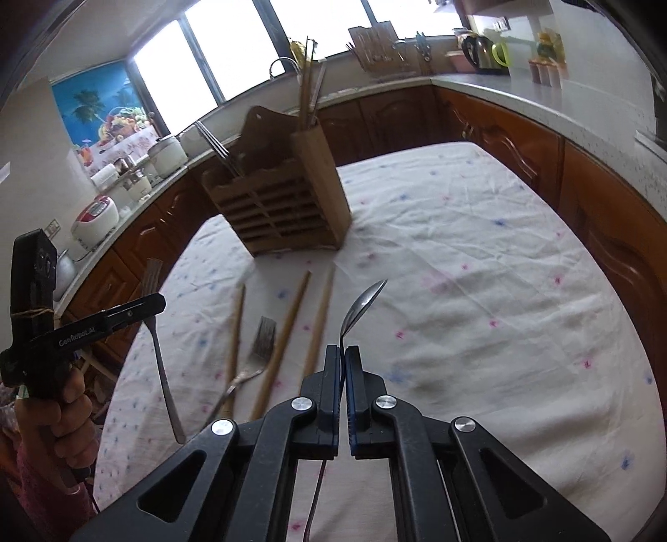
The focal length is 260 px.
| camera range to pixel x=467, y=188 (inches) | 11.5 |
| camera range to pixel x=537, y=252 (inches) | 7.5 |
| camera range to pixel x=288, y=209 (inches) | 10.6 |
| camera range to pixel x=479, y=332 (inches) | 6.6 |
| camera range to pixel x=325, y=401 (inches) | 3.3 |
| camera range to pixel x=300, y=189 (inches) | 9.7 |
